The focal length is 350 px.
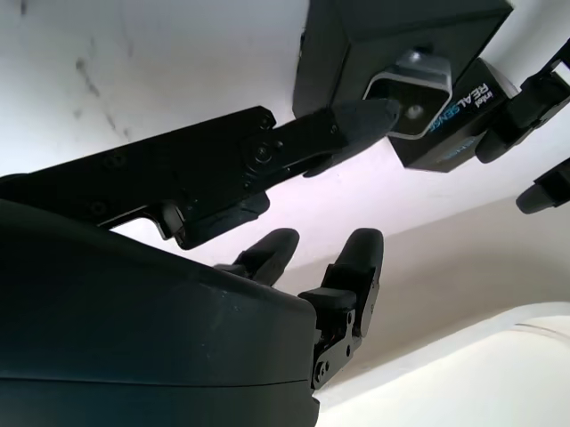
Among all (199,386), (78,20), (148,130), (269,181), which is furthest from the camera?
(148,130)

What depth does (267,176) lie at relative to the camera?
89 mm

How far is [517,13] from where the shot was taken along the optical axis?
0.741ft

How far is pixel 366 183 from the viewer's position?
0.451 metres

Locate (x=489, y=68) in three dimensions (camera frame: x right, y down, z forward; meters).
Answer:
(0.145, -0.108, 0.255)

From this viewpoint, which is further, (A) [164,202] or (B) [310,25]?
(B) [310,25]

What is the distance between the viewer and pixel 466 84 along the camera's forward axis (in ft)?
0.853

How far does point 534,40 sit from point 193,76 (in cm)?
25.6

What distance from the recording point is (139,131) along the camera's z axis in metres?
0.201

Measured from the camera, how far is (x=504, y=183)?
70.8 cm

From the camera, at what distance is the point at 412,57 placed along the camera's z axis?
0.164 meters

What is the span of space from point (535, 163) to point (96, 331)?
2.562ft

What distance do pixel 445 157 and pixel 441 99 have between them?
0.482 feet

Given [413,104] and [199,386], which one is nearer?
[199,386]

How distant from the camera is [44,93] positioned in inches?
6.18

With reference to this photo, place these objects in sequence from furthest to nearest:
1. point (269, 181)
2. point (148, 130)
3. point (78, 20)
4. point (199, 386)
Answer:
point (148, 130) > point (78, 20) > point (269, 181) > point (199, 386)

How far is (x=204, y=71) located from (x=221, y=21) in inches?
1.15

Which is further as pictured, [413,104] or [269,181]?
[413,104]

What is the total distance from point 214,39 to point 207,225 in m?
0.117

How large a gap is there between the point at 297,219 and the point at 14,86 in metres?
0.355

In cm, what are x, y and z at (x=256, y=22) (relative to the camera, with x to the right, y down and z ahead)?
(-1.7, -9.0, 16.4)

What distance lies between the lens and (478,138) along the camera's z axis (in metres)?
0.295

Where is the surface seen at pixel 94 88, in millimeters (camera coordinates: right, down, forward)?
(-94, -60, 164)
